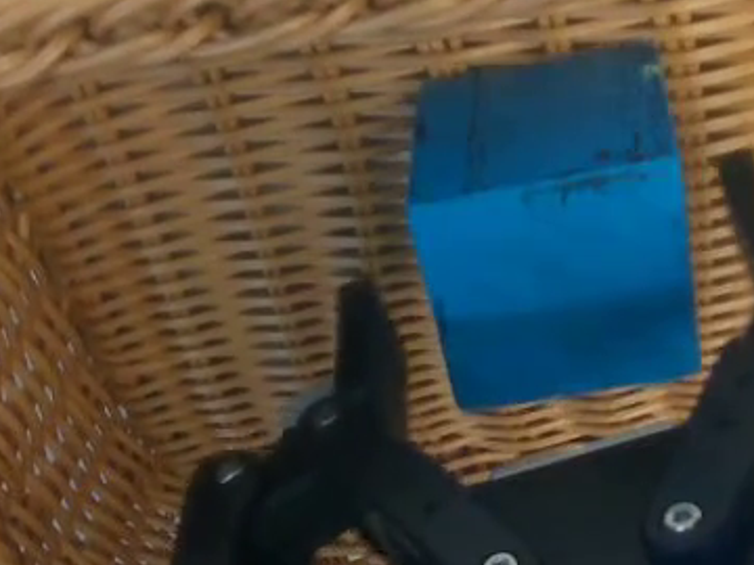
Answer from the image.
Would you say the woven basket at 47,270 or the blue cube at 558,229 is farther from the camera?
The woven basket.

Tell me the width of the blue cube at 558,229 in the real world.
0.048 m.

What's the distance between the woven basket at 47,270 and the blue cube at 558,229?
0.138 m.

